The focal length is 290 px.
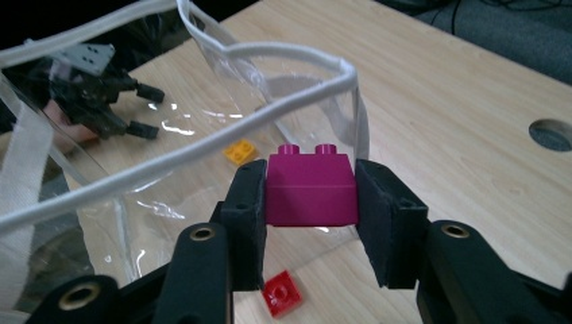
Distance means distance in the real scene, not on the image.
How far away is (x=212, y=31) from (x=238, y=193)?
0.730 ft

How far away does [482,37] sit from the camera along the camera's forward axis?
4.508 ft

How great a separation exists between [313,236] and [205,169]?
0.558 ft

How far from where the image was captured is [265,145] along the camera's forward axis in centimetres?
39.7

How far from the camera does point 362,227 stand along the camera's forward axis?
95mm

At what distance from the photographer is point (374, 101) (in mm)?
410

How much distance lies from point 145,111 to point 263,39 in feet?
0.796

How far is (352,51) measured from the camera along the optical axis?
47.6 centimetres

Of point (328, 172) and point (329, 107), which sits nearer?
point (328, 172)

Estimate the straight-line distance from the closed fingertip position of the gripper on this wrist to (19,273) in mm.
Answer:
190

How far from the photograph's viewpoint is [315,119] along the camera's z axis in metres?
0.411

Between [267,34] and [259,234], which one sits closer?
[259,234]

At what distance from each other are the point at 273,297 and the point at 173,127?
29.4 centimetres

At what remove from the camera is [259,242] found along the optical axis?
0.077m

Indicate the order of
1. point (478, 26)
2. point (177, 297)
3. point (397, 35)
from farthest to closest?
point (478, 26) → point (397, 35) → point (177, 297)

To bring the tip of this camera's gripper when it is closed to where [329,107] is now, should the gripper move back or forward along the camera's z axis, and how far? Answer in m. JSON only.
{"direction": "forward", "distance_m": 0.089}

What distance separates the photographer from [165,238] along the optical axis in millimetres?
344

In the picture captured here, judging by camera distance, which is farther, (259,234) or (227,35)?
(227,35)

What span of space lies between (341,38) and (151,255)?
0.437m

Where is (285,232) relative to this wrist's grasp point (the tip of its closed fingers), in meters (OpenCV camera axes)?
(-0.009, 0.072, 0.213)

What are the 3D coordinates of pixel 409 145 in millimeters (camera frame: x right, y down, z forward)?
(154, -21, 363)

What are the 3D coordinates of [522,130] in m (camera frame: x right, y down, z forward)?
(0.286, -0.038, 0.350)

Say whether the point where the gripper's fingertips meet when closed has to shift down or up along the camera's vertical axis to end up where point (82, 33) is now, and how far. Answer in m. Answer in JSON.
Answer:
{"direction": "up", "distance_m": 0.132}

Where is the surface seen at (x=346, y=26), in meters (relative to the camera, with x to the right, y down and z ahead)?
(0.107, -0.240, 0.517)

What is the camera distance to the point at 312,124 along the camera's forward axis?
0.406 metres

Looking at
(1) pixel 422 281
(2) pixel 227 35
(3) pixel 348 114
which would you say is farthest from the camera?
(2) pixel 227 35

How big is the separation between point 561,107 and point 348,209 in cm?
42.2
